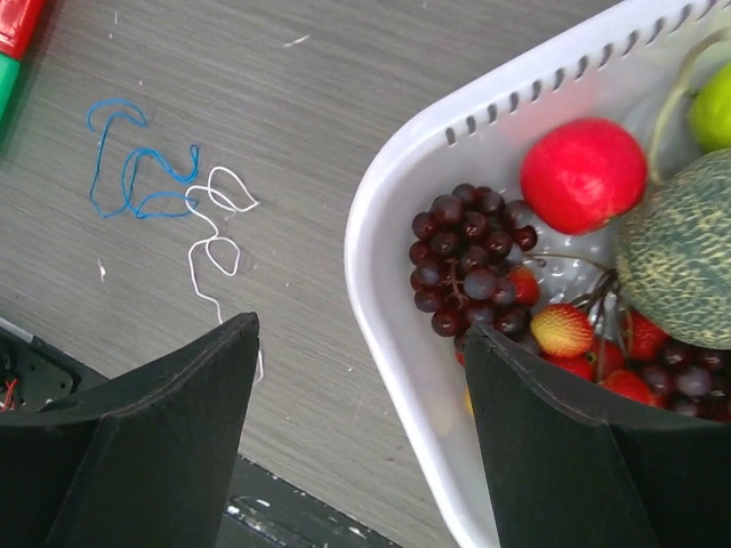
<question>Figure out the distance from the fingertips to the red apple. [meters]</question>
<answer>Something like 0.208 metres.</answer>
<question>In which lateral direction, left or right, does the melon at pixel (685, 257) sit relative to the gripper?</question>
<answer>I'd say right.</answer>
